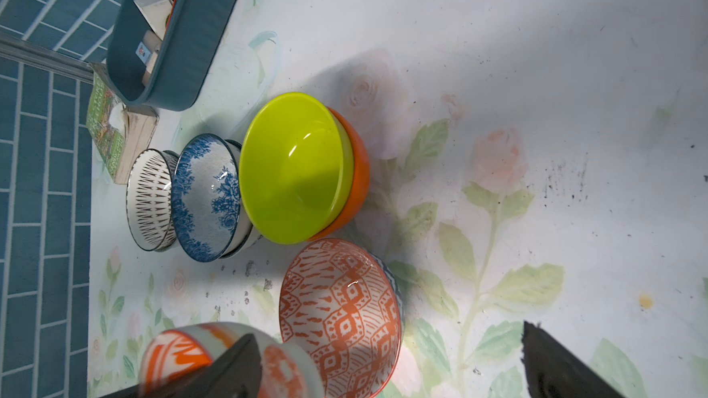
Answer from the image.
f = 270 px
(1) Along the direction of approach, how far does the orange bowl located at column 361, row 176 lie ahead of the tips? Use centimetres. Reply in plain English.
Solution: The orange bowl located at column 361, row 176 lies ahead of the gripper tips, along the gripper axis, by 14.0cm.
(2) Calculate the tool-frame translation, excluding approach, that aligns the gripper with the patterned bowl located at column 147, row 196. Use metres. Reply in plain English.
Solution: To line the gripper up with the patterned bowl located at column 147, row 196 in its own frame, it should move 0.322m to the left and 0.084m down.
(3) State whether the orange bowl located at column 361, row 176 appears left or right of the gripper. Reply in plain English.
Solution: The orange bowl located at column 361, row 176 lies to the gripper's left.
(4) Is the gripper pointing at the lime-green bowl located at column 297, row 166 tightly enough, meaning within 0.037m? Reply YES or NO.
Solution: NO
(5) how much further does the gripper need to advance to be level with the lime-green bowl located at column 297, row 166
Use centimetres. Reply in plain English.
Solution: For the fingertips to be even with the lime-green bowl located at column 297, row 166, the arm must advance 18.0cm.
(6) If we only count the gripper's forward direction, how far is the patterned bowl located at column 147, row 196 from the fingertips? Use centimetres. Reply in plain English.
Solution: For the fingertips to be even with the patterned bowl located at column 147, row 196, the arm must advance 25.4cm.
